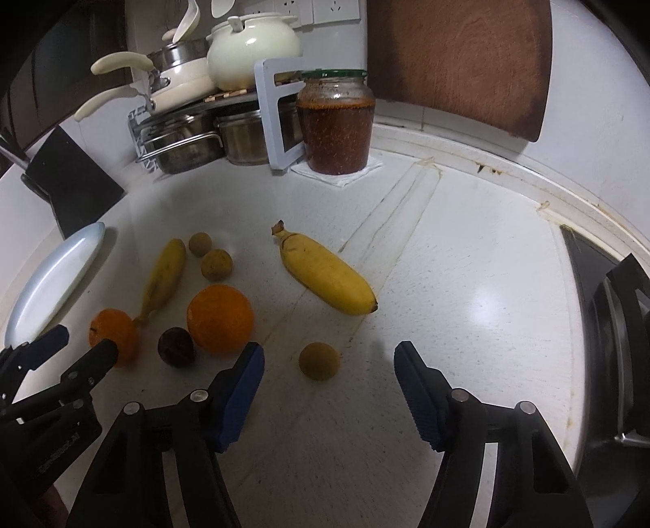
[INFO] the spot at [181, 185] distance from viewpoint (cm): 36
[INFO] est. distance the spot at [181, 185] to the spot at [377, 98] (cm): 35
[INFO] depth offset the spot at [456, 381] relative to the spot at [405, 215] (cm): -12
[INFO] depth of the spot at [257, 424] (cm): 13
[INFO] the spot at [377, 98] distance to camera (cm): 31
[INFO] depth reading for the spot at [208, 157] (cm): 40
